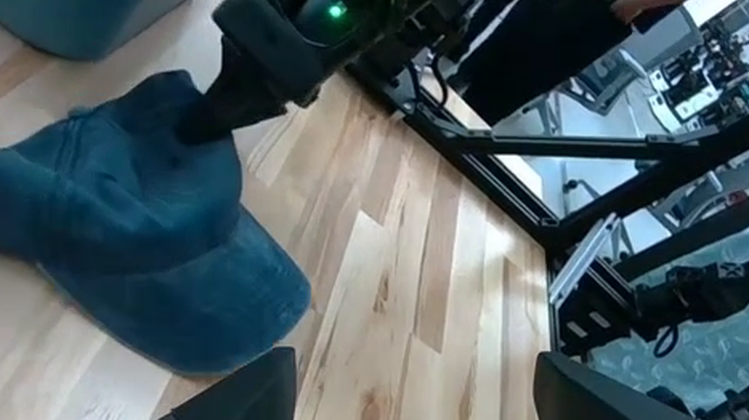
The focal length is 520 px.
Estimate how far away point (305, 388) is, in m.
0.390
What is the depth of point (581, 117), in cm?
347.9
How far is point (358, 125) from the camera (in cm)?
59.9
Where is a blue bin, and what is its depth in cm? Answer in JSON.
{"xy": [74, 24], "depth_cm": 34.6}
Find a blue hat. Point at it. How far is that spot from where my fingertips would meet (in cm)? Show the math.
Where the fingertips would meet: at (427, 377), depth ≈ 11.0 cm
Blue hat: at (106, 202), depth ≈ 29.5 cm
Forward = object depth - fingertip depth = 29.5 - 11.0 = 18.5 cm
Right of the fingertips ≈ -16.6 cm
Down from the fingertips ≈ -6.7 cm
Distance = √(forward² + right² + down²) = √(18.5² + (-16.6)² + (-6.7)²) = 25.7 cm
